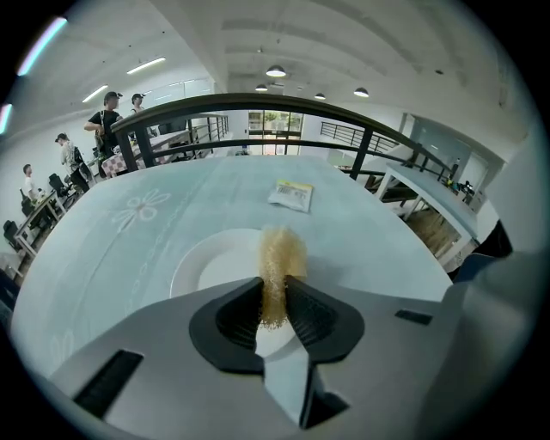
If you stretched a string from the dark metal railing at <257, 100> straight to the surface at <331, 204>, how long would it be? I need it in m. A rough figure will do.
Close to 0.57 m.
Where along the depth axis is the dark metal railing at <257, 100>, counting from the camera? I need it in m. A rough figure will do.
I'd estimate 0.47 m.
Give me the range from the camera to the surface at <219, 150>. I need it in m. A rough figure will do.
It's 2.88 m away.
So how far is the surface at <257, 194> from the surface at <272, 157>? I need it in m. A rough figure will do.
Straight line: 0.28 m.
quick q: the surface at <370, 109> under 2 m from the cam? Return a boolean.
false
